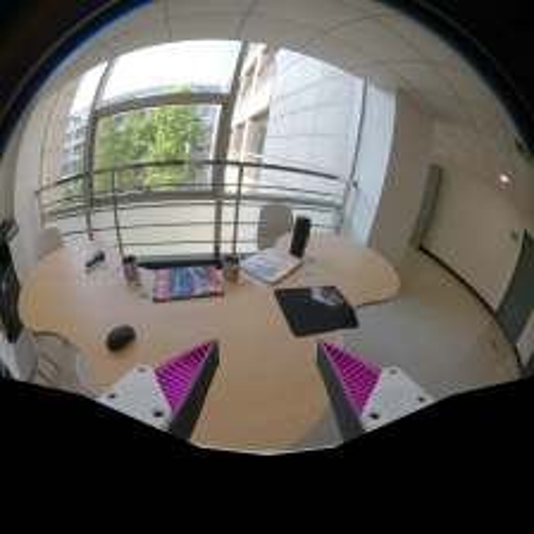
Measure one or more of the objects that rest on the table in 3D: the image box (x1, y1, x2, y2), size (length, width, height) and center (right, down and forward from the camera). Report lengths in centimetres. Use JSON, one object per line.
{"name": "black computer mouse", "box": [107, 324, 136, 350], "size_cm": [10.4, 5.2, 3.4], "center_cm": [-43.7, 21.6, 47.9]}

